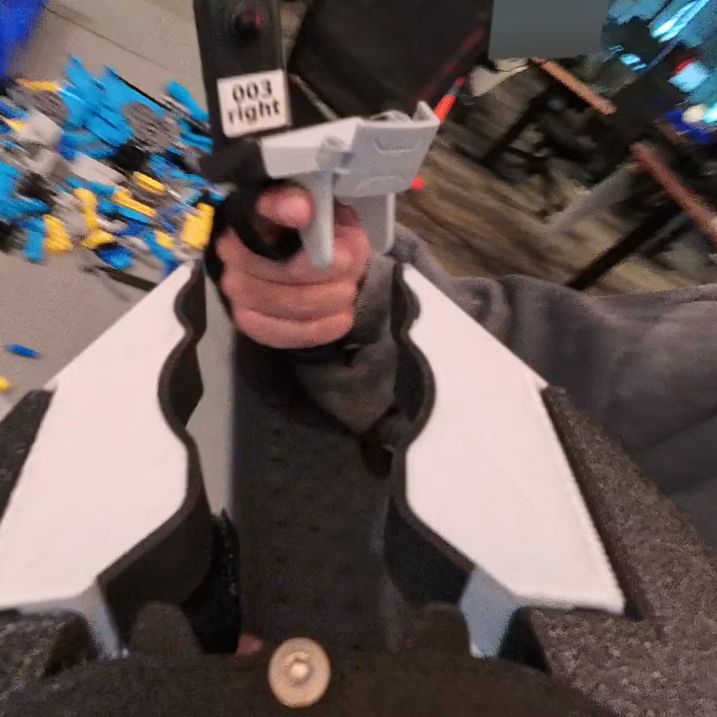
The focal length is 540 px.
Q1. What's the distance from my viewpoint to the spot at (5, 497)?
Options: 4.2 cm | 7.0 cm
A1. 7.0 cm

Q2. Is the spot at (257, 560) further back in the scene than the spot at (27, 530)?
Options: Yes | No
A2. Yes

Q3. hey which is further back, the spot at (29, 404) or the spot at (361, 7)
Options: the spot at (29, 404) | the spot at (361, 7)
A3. the spot at (361, 7)

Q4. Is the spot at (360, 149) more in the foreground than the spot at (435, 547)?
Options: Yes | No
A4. No

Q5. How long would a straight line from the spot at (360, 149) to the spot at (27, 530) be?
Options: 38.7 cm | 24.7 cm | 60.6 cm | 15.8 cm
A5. 15.8 cm

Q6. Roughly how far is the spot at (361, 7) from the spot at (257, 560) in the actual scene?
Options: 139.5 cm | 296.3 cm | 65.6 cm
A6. 139.5 cm

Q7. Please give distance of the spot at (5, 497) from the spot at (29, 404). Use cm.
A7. 1.9 cm

